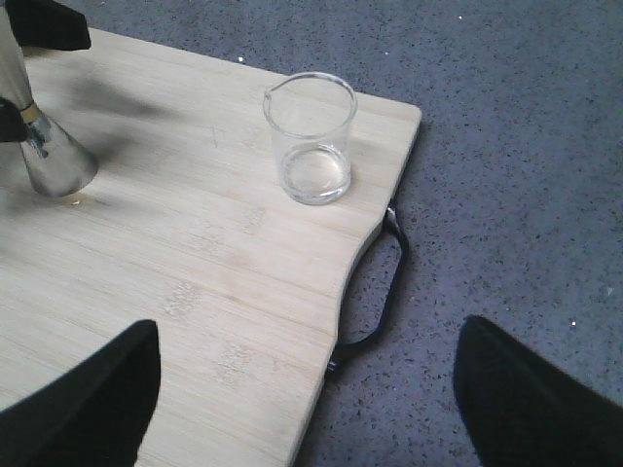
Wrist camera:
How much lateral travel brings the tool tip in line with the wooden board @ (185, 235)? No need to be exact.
It's 7 centimetres to the left.
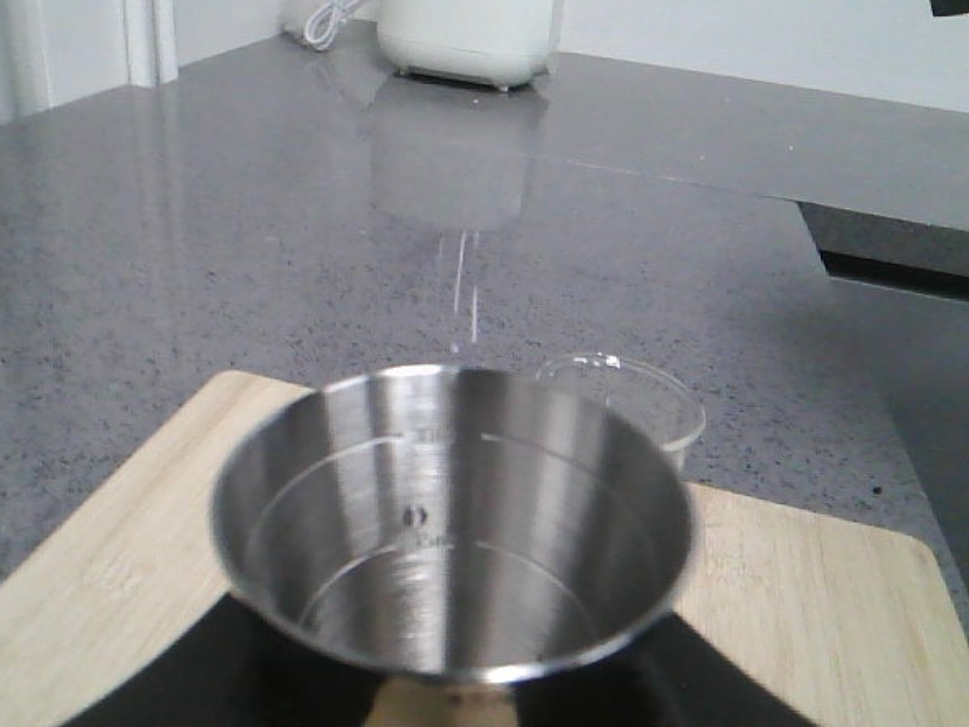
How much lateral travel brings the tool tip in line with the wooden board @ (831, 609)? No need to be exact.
It's 13 centimetres to the right.
